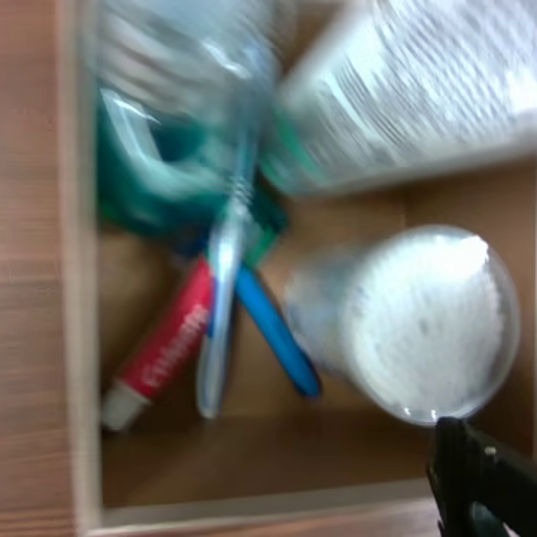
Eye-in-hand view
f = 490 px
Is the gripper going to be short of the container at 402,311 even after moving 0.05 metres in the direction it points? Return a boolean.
True

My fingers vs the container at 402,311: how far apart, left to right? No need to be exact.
That's 3 inches to the right.

